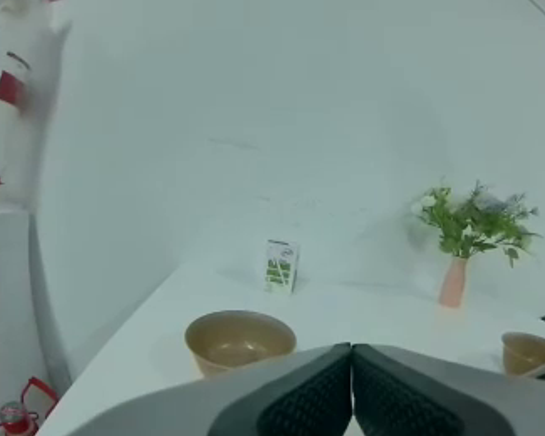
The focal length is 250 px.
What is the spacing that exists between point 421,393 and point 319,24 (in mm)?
764

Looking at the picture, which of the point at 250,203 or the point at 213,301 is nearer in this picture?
the point at 213,301

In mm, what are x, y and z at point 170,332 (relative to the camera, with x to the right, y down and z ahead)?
(-148, 156, 344)

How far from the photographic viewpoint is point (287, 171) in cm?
60.5

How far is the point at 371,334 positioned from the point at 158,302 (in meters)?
0.36

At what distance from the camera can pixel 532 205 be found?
0.65m

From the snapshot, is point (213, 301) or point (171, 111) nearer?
point (213, 301)

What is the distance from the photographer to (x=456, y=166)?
0.62 metres

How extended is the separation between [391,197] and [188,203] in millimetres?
510

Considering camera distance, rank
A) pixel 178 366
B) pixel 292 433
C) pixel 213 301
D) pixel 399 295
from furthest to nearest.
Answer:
pixel 399 295 → pixel 213 301 → pixel 178 366 → pixel 292 433

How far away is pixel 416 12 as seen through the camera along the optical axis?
0.57m

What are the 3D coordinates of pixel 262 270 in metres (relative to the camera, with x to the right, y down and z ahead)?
(-0.023, 0.109, 0.532)

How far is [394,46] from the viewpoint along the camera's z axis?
57.9 cm

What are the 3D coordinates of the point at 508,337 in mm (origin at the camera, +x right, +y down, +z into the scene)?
(346, 192, 253)

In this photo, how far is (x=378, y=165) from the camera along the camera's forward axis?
2.006ft

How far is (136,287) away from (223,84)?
0.53 meters

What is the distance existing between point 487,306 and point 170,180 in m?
0.89

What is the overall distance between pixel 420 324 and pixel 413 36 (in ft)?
2.62

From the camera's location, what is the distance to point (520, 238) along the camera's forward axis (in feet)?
1.35

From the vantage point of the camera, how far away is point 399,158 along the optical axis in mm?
612

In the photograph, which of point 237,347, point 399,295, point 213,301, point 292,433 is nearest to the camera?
point 292,433

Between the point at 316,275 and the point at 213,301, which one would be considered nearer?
the point at 213,301

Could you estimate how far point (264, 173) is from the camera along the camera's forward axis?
1.982ft
